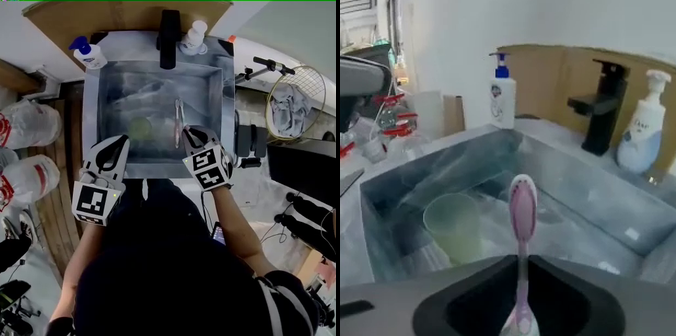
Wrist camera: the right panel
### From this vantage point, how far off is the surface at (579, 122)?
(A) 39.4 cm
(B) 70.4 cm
A

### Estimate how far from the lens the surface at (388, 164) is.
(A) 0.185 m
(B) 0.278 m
B

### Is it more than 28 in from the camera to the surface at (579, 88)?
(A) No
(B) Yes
A

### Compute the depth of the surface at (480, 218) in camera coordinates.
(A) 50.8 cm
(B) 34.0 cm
B

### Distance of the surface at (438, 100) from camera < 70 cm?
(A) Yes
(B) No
B

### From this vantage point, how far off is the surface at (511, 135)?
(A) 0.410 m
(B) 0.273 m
A

